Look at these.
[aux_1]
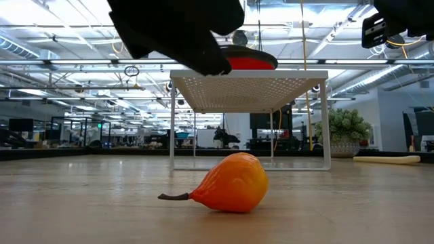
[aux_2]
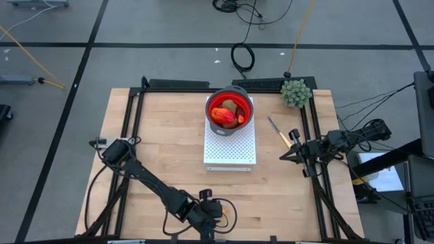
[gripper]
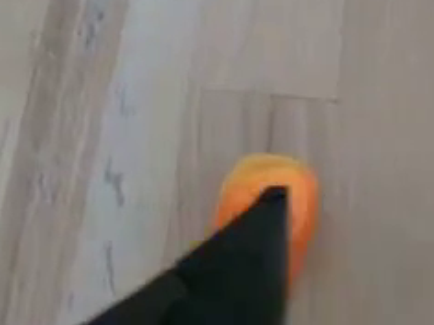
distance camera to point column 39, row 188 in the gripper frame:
18.2 cm
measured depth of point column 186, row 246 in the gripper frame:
17.6 cm
